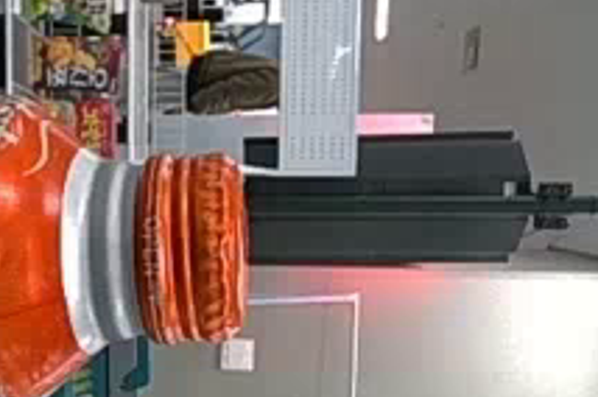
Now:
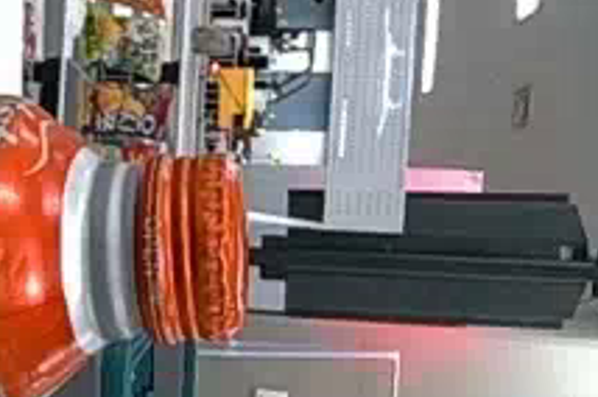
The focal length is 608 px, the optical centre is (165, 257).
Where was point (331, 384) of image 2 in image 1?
[294, 329]
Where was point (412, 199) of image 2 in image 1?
[364, 143]
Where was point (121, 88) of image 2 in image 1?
[71, 41]
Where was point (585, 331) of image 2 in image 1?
[528, 264]
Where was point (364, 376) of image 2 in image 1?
[327, 320]
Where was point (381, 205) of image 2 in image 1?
[334, 149]
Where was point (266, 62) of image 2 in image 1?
[222, 15]
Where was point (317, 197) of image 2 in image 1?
[271, 144]
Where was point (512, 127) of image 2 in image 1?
[463, 69]
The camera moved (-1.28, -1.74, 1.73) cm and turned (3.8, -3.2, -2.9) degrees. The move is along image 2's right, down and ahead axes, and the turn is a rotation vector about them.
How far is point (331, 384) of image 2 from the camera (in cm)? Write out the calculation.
Same point in image 1: (294, 329)
Lens distortion: small
Corrected for the turn = (294, 329) rotated by (-3.8, 3.2, 2.9) degrees = (327, 379)
Shift in y = 379 - 384 = -5 px, too small to triangulate
Depth by eye ≈ 227.4 cm
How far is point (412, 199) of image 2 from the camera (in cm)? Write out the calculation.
Same point in image 1: (364, 143)
Lens distortion: small
Corrected for the turn = (364, 143) rotated by (-3.8, 3.2, 2.9) degrees = (405, 194)
Shift in x = 405 - 412 = -7 px, too small to triangulate
Depth by eye ≈ 158.3 cm
